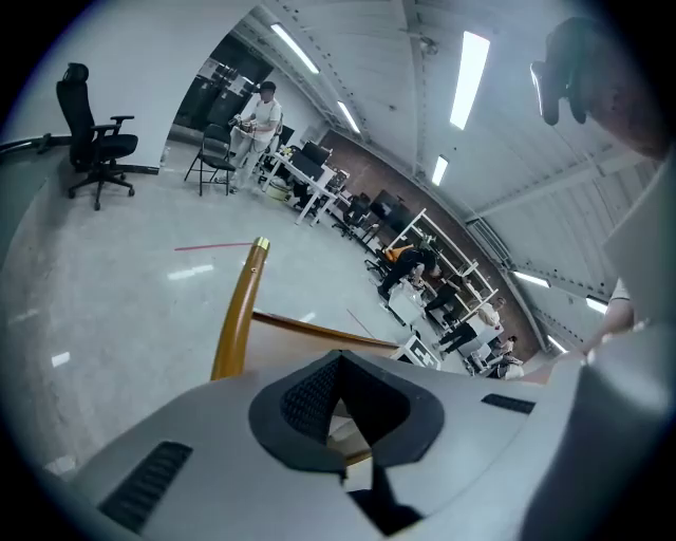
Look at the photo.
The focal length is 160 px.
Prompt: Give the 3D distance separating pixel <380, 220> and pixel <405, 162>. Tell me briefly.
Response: Best guess: 1.9 m.

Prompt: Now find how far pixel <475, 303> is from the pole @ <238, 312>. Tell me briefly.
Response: Around 5.3 m.

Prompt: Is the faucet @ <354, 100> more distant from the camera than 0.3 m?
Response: I can't tell, because I don't see any faucet.

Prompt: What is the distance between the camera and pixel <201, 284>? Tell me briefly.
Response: Depth: 0.9 m.

